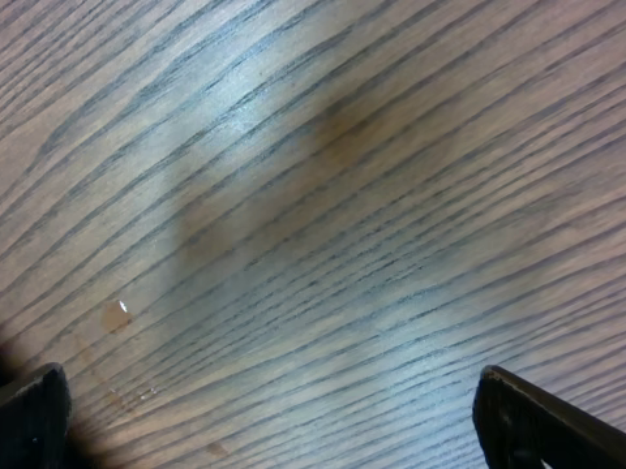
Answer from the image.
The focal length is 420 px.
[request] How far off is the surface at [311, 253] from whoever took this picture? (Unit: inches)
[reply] 6.4
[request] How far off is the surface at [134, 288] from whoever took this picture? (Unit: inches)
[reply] 6.5
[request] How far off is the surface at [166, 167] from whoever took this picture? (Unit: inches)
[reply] 5.9
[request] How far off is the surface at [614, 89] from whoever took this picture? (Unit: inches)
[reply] 5.9
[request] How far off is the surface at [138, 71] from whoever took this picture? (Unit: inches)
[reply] 5.5
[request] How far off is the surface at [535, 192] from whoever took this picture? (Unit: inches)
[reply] 6.3
